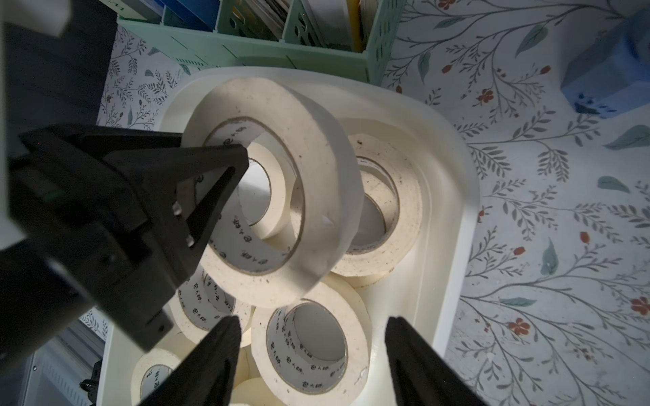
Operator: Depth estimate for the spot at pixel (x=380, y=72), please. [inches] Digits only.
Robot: 10
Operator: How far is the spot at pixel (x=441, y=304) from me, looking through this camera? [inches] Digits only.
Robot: 6
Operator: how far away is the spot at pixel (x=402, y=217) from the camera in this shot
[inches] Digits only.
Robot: 8
